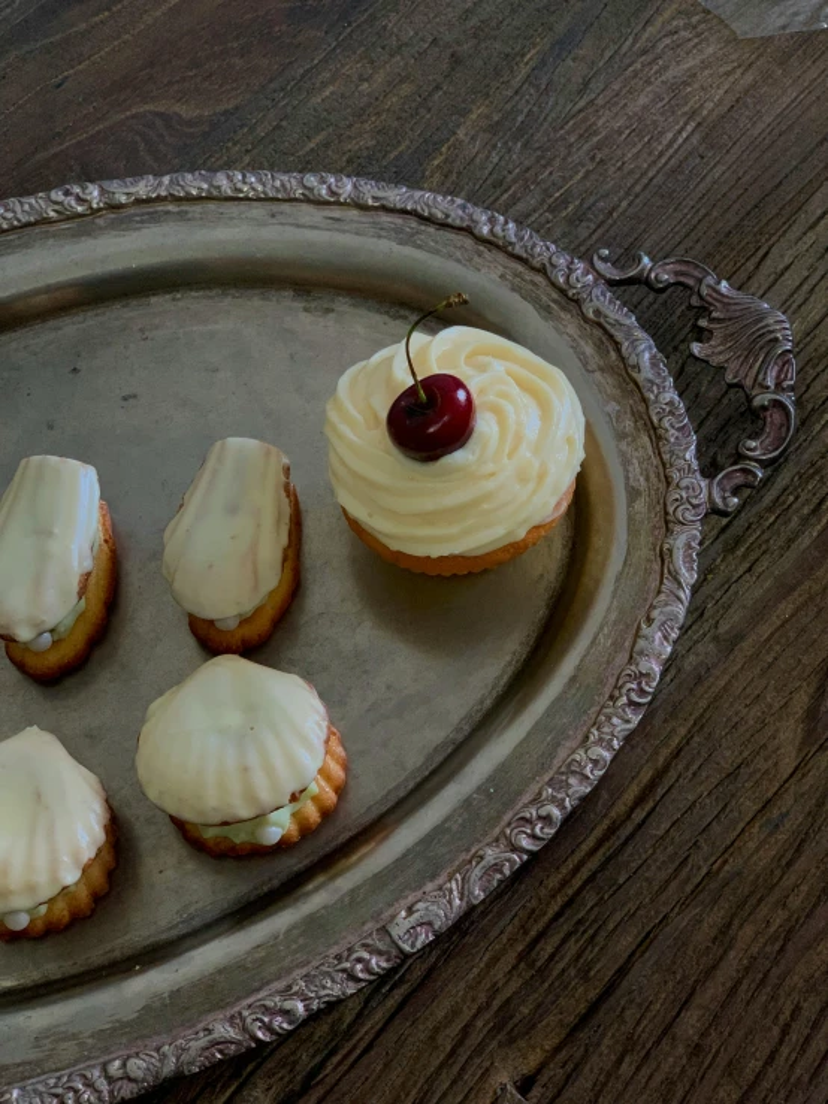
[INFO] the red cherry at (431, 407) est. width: 0.022 m
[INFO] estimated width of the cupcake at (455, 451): 0.074 m
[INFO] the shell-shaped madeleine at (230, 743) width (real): 0.055 m
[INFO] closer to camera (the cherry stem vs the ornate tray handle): The cherry stem
